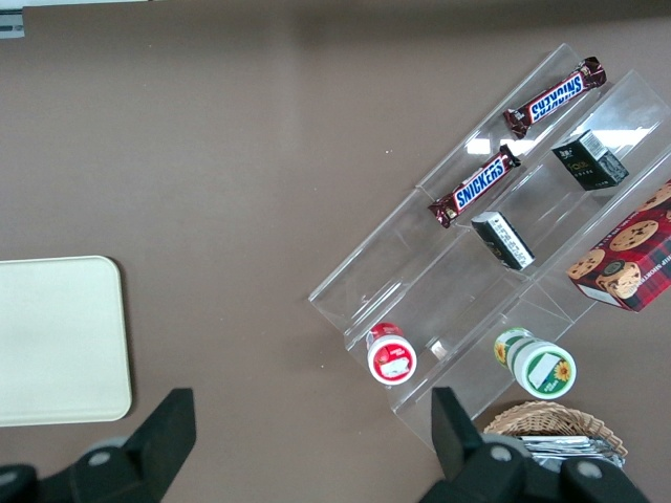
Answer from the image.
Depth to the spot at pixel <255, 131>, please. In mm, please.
608

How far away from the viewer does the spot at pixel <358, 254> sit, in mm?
621

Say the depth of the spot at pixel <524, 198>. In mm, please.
609

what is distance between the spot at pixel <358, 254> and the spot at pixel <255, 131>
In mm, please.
235

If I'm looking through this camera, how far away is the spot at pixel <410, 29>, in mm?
603

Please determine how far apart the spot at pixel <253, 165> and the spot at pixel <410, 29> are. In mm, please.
300

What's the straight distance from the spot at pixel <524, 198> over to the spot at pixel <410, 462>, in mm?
439

